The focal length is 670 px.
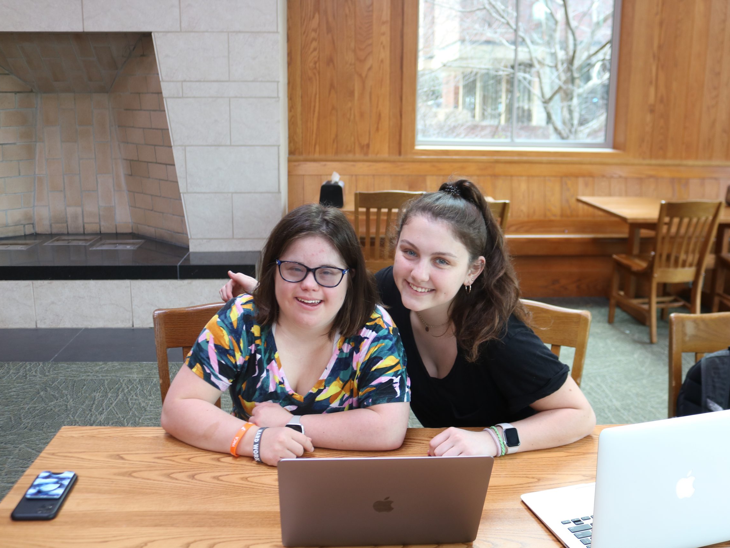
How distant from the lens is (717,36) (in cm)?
494

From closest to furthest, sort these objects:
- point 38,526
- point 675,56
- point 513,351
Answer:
point 38,526 → point 513,351 → point 675,56

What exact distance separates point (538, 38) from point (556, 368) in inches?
166

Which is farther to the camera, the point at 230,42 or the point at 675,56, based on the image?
the point at 675,56

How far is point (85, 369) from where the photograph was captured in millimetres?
3377

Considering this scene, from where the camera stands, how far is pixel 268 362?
1.48m

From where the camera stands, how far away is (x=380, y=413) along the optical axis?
138 cm

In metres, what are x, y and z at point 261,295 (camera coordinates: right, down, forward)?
(-0.23, 0.05, 1.48)

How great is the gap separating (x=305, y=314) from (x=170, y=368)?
7.83ft

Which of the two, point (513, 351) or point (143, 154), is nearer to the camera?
point (513, 351)

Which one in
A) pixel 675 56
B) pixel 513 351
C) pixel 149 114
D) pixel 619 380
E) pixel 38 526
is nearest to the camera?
pixel 38 526

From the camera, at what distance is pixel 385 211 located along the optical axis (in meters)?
5.23

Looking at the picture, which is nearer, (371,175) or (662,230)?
(662,230)

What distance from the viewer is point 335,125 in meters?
4.91

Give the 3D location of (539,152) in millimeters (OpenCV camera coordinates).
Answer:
(1315, -914, 5065)

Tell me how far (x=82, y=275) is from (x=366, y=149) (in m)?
2.16

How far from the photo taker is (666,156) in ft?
16.8

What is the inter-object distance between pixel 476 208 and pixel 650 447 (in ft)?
2.39

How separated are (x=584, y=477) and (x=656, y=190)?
14.3 ft

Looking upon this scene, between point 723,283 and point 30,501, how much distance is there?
4689 millimetres

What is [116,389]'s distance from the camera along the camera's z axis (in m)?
3.16

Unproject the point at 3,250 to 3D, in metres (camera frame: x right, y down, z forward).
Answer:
(-2.22, -0.14, 4.16)

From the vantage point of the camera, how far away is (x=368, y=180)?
16.4 feet
